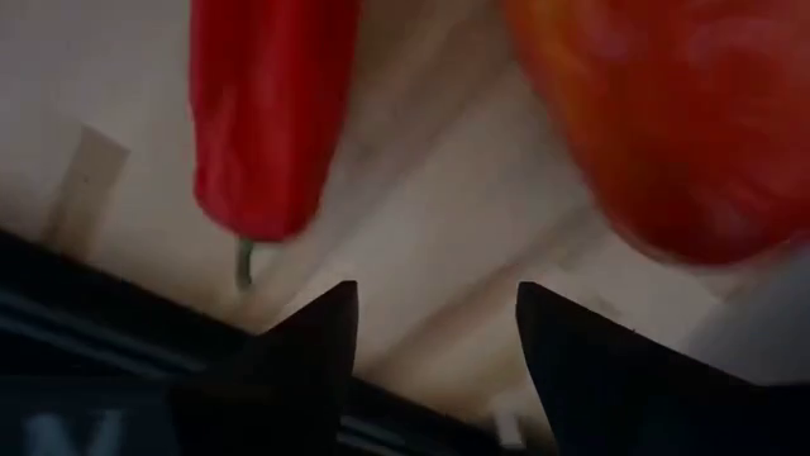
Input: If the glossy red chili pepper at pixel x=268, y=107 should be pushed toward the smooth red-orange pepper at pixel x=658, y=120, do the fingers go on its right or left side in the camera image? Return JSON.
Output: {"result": "left"}
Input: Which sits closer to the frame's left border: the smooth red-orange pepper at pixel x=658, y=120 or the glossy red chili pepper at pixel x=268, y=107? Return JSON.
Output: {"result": "the glossy red chili pepper"}
